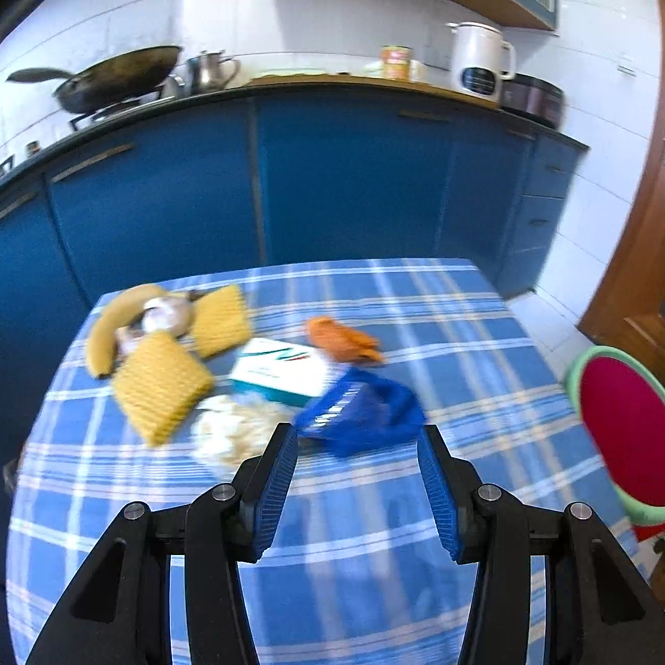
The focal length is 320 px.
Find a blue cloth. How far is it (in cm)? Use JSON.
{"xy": [380, 414], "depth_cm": 20.9}
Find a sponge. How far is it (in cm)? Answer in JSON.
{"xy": [158, 384], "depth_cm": 21.7}
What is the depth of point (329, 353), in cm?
24.0
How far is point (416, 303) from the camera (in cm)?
34.7
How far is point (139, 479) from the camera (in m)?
0.183
